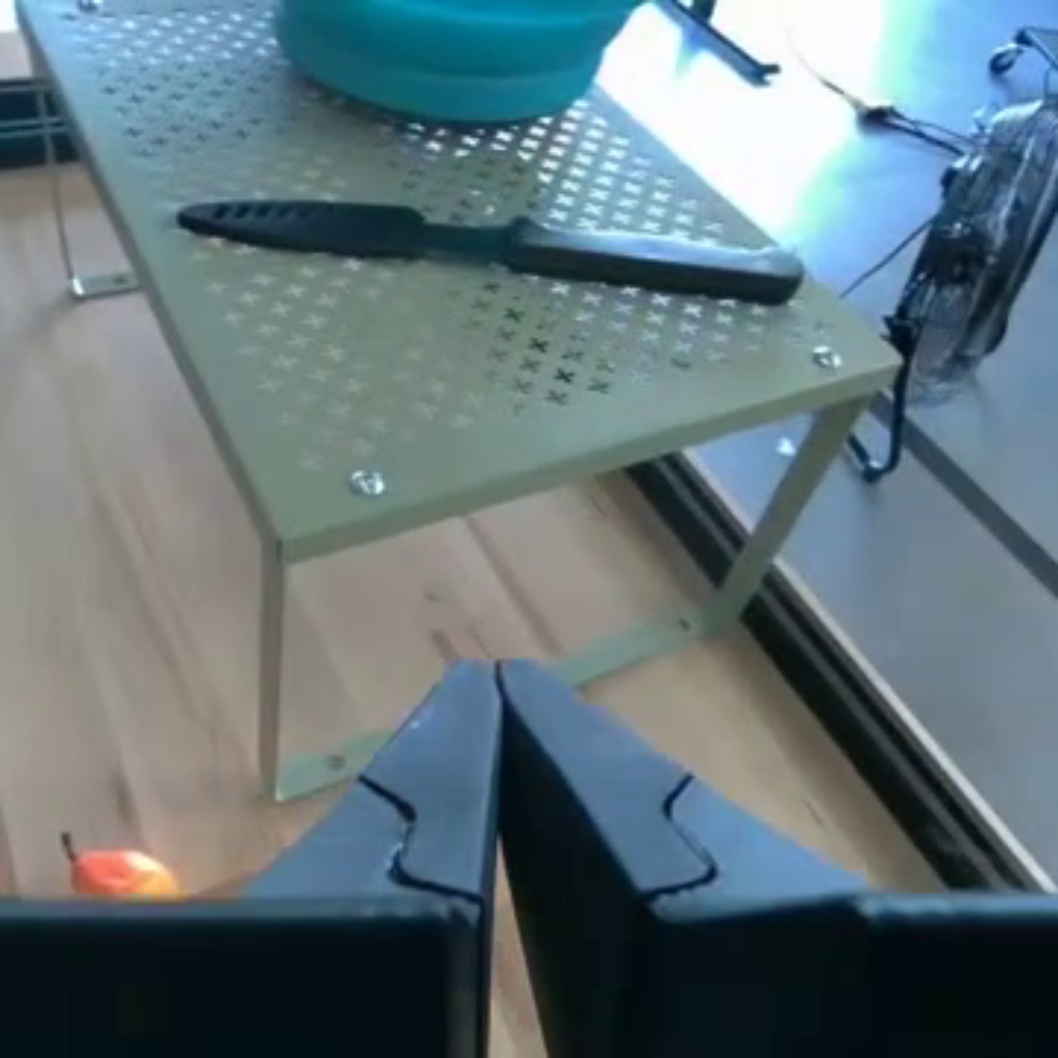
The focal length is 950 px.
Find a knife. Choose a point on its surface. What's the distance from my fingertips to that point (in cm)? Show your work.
Where the fingertips would meet: at (507, 689), depth ≈ 10.9 cm
Knife: at (680, 265), depth ≈ 33.1 cm
Ahead = object depth - fingertip depth = 33.1 - 10.9 = 22.2 cm
Right of the fingertips ≈ 8.2 cm
Down from the fingertips ≈ -11.0 cm
Total distance = √(ahead² + right² + down²) = √(22.2² + 8.2² + (-11.0)²) = 26.1 cm
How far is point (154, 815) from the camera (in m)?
0.342
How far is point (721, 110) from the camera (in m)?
2.695
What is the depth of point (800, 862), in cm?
6.1
